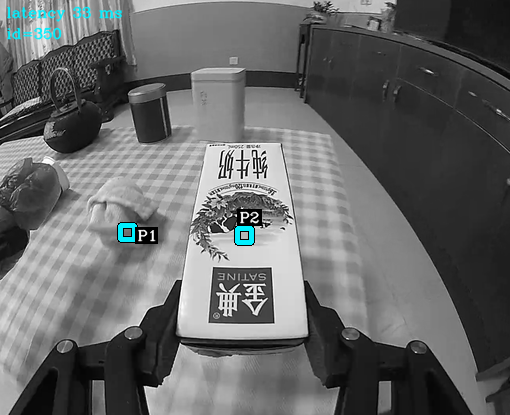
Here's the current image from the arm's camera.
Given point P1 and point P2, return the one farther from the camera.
point P1
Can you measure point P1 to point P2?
15.3 centimetres
